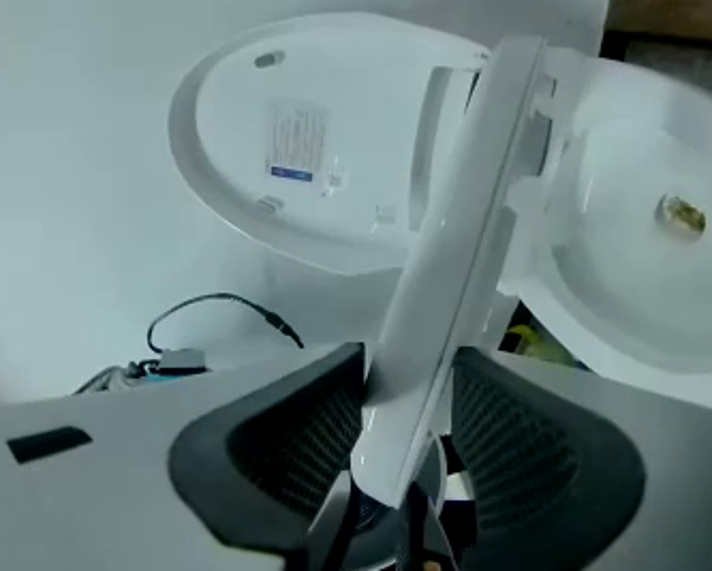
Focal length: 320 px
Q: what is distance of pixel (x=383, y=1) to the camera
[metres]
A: In this image, the depth of pixel (x=383, y=1) is roughly 0.412 metres.
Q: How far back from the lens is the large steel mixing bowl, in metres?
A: I can't spot any large steel mixing bowl.
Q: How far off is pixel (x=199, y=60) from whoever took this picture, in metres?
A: Looking through the camera, pixel (x=199, y=60) is about 0.432 metres away.
